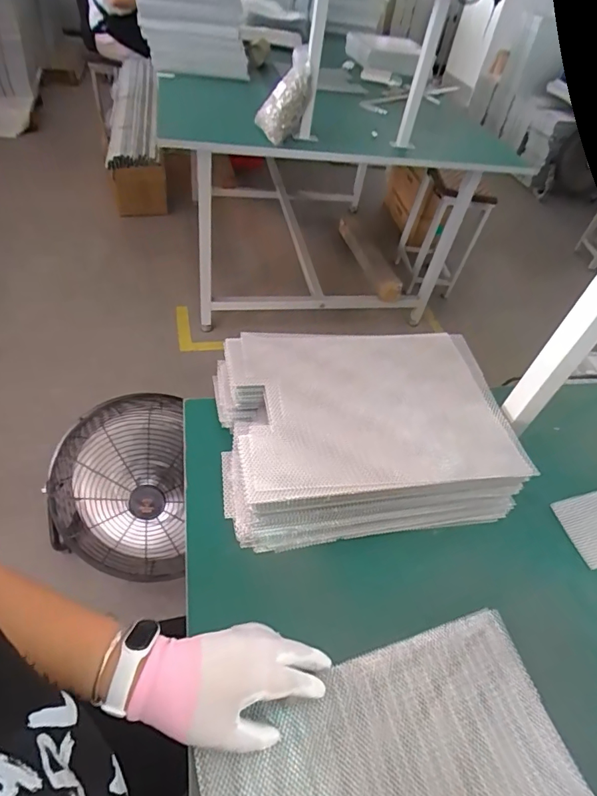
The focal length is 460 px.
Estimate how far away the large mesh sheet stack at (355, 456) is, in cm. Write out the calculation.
Edge pixels: (222, 470), (537, 472)
True size ≈ 41.6 cm
Size in the image = √((537 − 222)² + (472 − 470)²) = 315 px
Depth = focal length × true size ÷ size in the image = 460 × 41.6 ÷ 315 = 60.7 cm
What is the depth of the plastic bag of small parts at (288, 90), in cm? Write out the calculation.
Edge pixels: (307, 46), (259, 128)
True size ≈ 25.5 cm
Size in the image = √((307 − 259)² + (128 − 46)²) = 95 px
Depth = focal length × true size ÷ size in the image = 460 × 25.5 ÷ 95 = 123.5 cm
